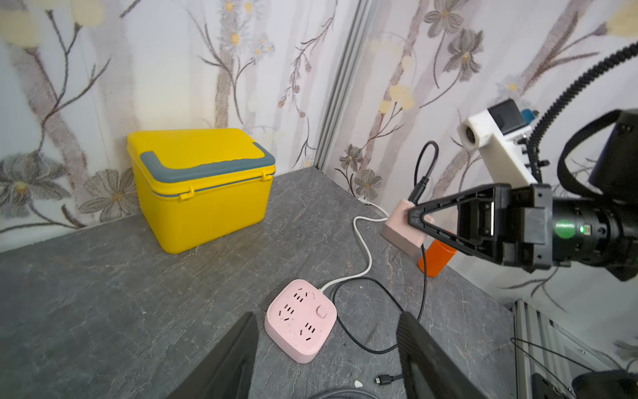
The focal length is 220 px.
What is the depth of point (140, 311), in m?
0.315
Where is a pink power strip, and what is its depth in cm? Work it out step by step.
Position in the image: (302, 312)
Endpoints: (274, 298), (325, 340)
Size in pixels = sqrt((325 - 274)**2 + (340 - 298)**2) = 66 px
Actual size ~ 9.8 cm
Depth = focal length * actual size / size in pixels = 220 * 9.8 / 66 = 32.7 cm
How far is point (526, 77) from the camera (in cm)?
51.5
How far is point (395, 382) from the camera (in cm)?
8.0
